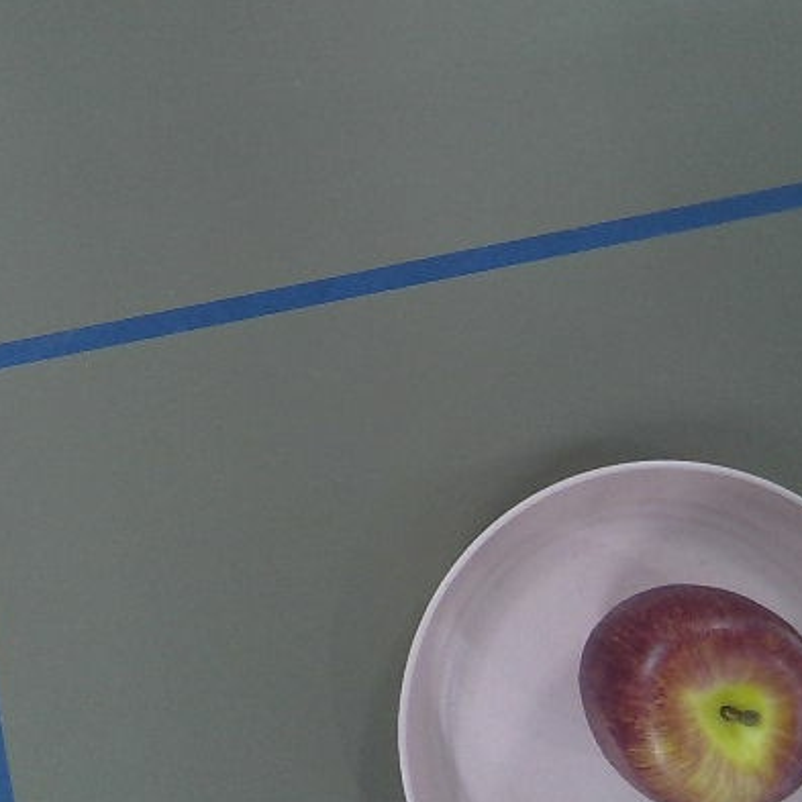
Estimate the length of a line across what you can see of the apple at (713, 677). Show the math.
Actual span ≈ 7.1 cm
Edge pixels: (653, 798), (751, 601)
Span in pixels = √((751 − 653)² + (798 − 601)²) = 220 px
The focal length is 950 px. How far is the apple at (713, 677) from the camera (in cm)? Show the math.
Distance = focal length × actual span ÷ span in pixels = 950 × 7.1 ÷ 220 = 30.7 cm
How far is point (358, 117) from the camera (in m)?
0.395
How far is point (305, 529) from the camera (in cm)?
38.2
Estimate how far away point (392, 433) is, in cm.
38.5
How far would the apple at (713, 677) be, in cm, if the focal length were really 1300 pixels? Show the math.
Distance = focal length × actual span ÷ span in pixels = 1300 × 7.1 ÷ 220 = 42.0 cm
